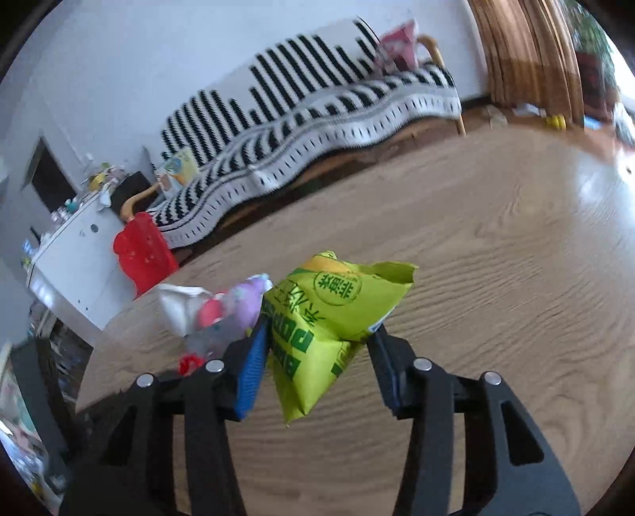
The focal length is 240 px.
1. Give the depth of the green snack bag relative to the camera. Use centimetres. No need to be exact. Not visible? Then just say "N/A".
10 centimeters
